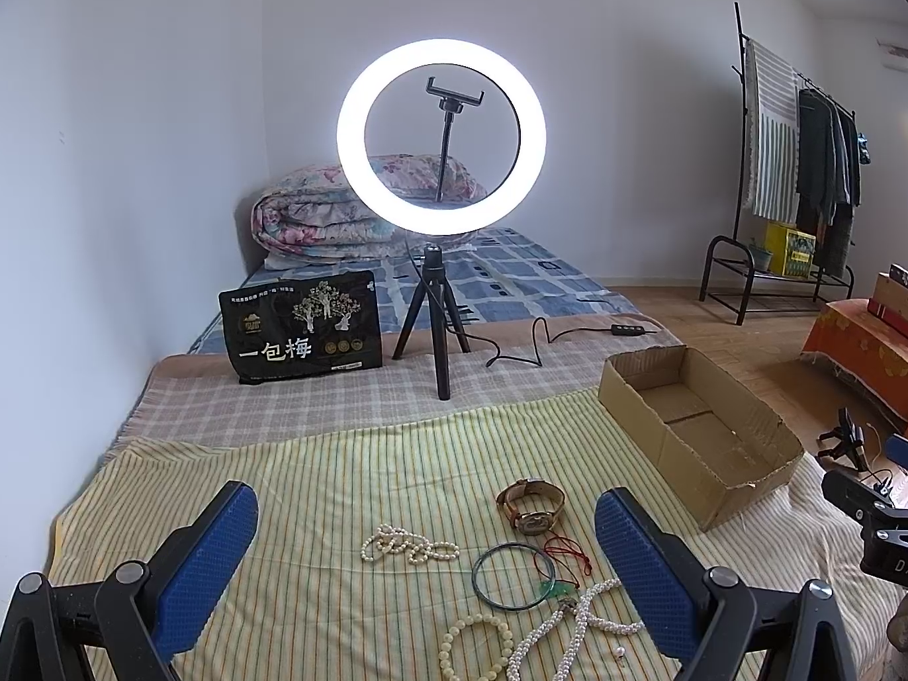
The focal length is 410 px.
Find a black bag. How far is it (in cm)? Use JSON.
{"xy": [290, 328], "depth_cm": 57.2}
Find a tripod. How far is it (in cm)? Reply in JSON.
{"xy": [433, 286], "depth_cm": 54.4}
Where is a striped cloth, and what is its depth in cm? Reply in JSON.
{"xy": [312, 669], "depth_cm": 23.5}
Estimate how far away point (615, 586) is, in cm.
28.3
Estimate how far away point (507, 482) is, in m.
0.405
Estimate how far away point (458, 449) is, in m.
0.450
